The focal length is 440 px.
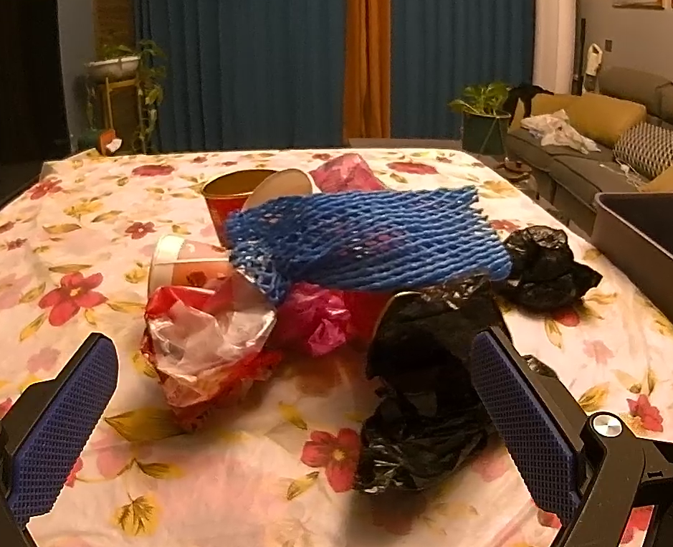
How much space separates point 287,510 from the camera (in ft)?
0.663

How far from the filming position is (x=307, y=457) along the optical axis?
0.764ft

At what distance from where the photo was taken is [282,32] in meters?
2.975

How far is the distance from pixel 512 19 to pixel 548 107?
1.000 metres

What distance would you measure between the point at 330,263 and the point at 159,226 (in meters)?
0.313

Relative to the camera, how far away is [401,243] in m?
0.251

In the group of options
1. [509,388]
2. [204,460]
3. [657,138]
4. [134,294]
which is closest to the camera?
[509,388]

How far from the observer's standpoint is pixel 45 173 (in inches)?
26.29

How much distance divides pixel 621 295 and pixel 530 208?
0.222m

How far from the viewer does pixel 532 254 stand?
1.166ft

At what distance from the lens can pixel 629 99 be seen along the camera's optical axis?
90.50 inches

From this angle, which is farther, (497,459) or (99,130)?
(99,130)

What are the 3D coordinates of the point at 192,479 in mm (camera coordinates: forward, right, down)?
(212, -75, 116)

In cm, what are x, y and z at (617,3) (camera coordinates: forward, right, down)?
(233.5, 222.9, -192.1)

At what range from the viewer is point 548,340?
1.059ft

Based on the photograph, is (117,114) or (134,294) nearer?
(134,294)

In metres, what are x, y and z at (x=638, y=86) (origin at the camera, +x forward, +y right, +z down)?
(2.193, 2.051, -1.133)

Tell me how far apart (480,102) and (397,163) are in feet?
3.522

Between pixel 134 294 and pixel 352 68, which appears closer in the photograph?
pixel 134 294

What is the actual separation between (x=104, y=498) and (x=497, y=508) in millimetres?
209

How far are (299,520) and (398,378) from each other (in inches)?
3.91

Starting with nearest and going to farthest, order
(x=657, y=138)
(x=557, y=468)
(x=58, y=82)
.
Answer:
(x=557, y=468) < (x=58, y=82) < (x=657, y=138)

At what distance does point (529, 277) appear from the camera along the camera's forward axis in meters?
0.358
